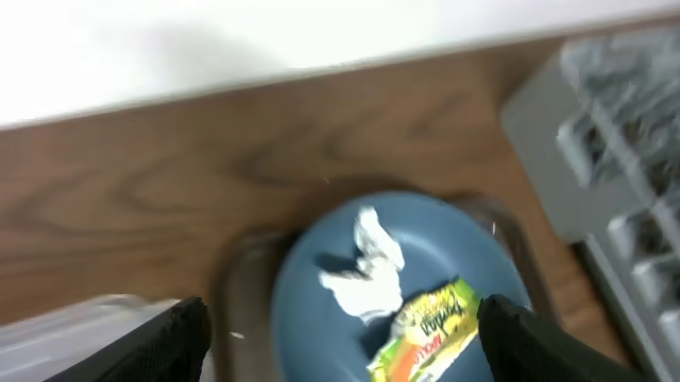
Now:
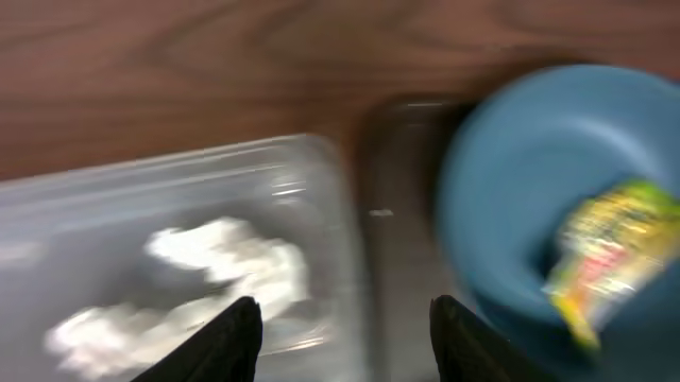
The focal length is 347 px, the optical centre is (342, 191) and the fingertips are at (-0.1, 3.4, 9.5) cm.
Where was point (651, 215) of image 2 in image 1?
[460, 309]
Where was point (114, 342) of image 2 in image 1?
out of view
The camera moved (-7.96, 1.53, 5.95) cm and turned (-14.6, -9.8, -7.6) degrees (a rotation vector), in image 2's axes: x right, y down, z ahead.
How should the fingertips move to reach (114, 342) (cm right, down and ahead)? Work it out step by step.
In image 1: out of view, so can't triangulate
Depth by eye: about 21.9 cm
Right of the camera: about -14.7 cm
Down from the camera: about 9.7 cm
From the fingertips = (right, down, depth) - fingertips = (-14.7, 9.7, 21.9) - (-0.1, 3.4, 9.5) = (-14.6, 6.3, 12.4) cm
Is that point where the fingertips would close? no
